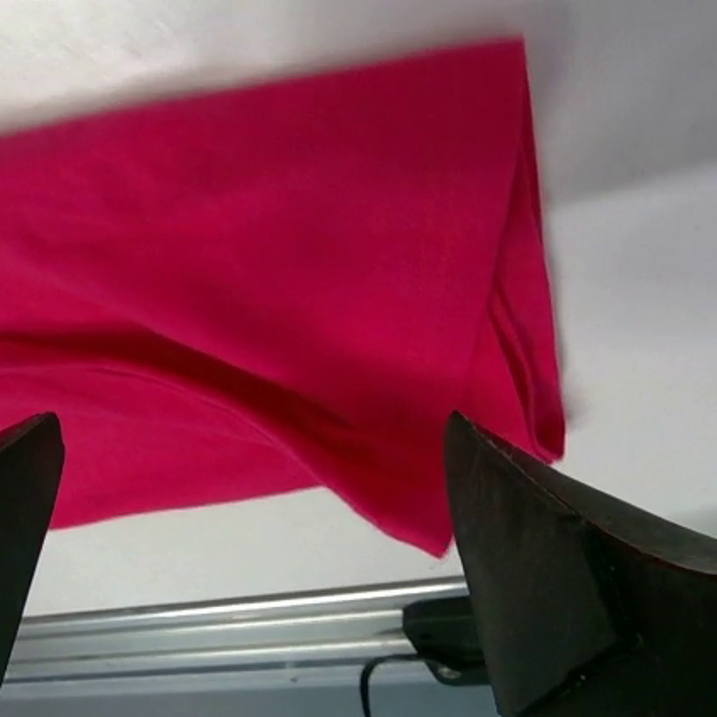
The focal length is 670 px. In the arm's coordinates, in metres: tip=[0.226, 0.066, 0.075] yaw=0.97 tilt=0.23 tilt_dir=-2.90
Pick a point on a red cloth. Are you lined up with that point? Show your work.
Red cloth: pixel (253, 289)
Where the gripper would land: (297, 265)
Error right in the image ≈ -0.013 m
Error up in the image ≈ -0.010 m
Image right, in the arm's axes = (cos(yaw), sin(yaw)) = (cos(0.97), sin(0.97)) = (0.565, 0.825)
Image up, in the arm's axes = (-sin(yaw), cos(yaw)) = (-0.825, 0.565)
Move = error right * image right + error up * image up = -0.013 * (0.565, 0.825) + (-0.010) * (-0.825, 0.565) = (0.001, -0.016) m
New position = tip + move = (0.226, 0.066) + (0.001, -0.016) = (0.227, 0.050) m
Distance to move = sqrt(0.001^2 + (-0.016)^2) = 0.016 m
Lined up (within 0.02 m)? 0.016 < 0.02, so yes
